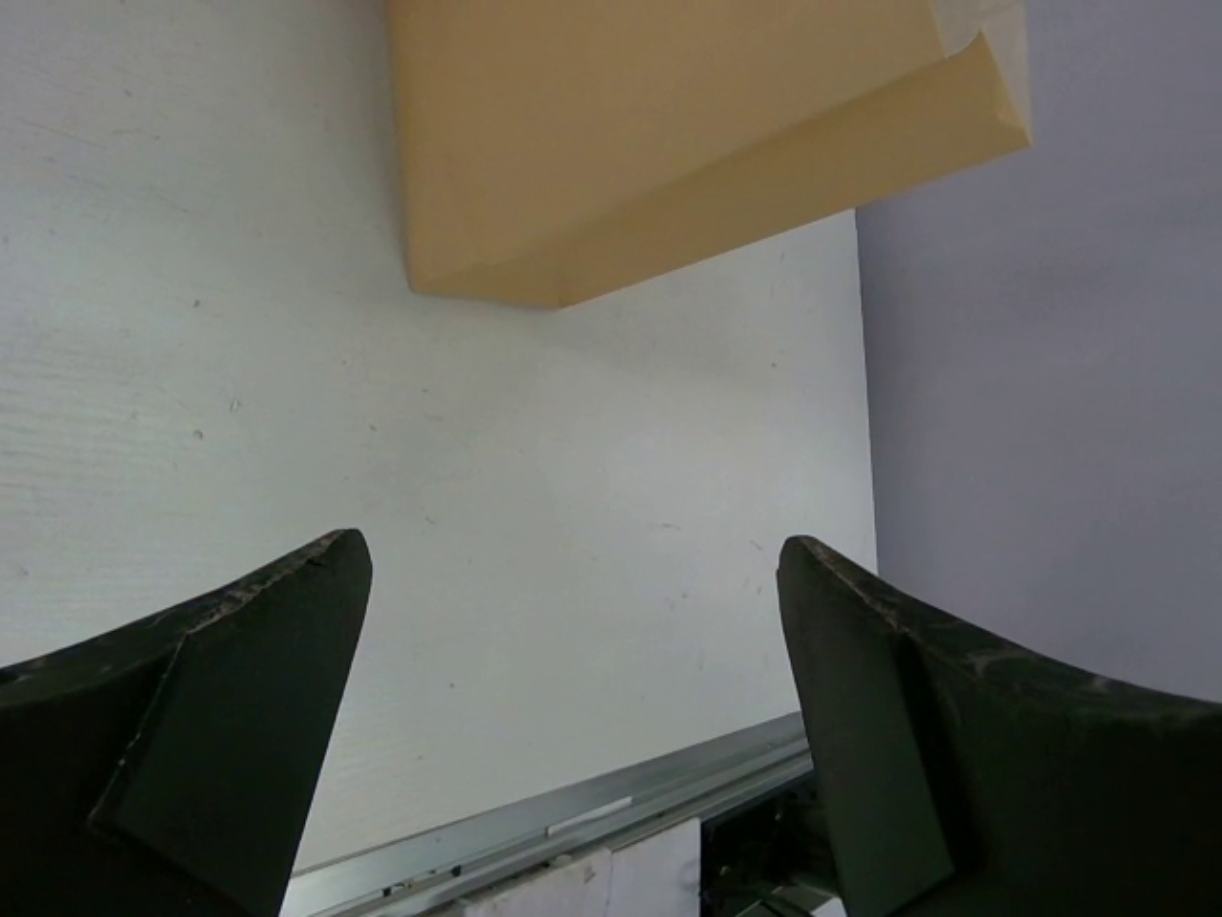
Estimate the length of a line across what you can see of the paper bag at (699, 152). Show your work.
Real size ≈ 27.4 cm
Opposite edges: (401, 152), (1003, 152)
Size in the image = 1003 − 401 = 602 px
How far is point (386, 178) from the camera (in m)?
0.39
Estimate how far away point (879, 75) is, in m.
0.22
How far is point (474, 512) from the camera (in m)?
0.41
